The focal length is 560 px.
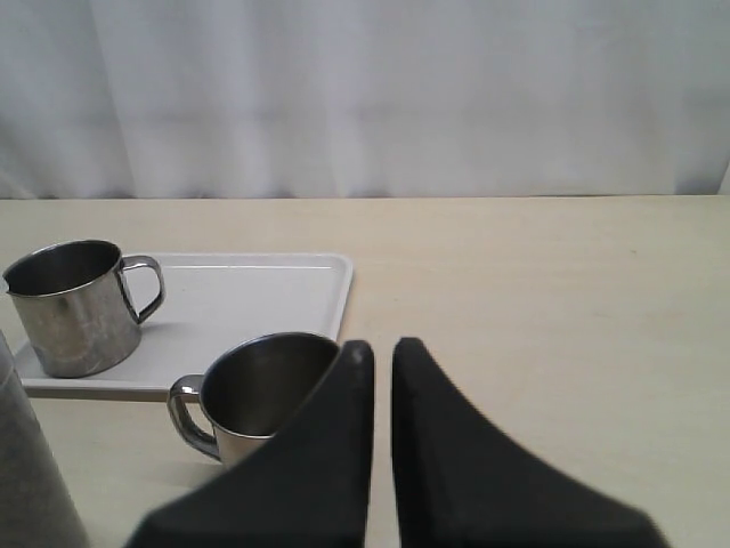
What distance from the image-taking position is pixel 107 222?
716mm

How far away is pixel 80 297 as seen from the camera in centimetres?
42.6

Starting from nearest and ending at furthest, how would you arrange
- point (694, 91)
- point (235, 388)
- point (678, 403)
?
point (235, 388), point (678, 403), point (694, 91)

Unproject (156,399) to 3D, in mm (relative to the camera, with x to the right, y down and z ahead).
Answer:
(-155, 109, 423)

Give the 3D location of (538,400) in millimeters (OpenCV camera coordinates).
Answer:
(124, 104, 400)

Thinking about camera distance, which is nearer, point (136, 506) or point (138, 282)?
point (136, 506)

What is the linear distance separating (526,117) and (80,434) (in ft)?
1.770

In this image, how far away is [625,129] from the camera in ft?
2.103

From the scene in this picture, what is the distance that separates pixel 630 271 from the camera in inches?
21.21

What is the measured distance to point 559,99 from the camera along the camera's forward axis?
633 mm

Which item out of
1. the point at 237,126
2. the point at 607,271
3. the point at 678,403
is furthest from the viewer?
the point at 237,126

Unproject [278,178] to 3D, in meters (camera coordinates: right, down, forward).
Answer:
(-0.111, -0.097, 0.734)

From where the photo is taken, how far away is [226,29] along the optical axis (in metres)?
0.642

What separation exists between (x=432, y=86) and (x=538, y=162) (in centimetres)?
15.8

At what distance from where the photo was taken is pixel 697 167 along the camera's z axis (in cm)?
65.3

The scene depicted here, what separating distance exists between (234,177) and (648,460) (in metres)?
0.570

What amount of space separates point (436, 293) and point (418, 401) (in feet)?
1.454

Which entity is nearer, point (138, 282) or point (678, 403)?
point (678, 403)

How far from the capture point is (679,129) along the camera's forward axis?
2.077 feet

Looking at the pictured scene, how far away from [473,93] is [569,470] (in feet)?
1.416

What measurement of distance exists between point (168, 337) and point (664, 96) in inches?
22.31

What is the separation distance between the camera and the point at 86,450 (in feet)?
1.266

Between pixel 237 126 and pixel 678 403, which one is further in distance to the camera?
pixel 237 126
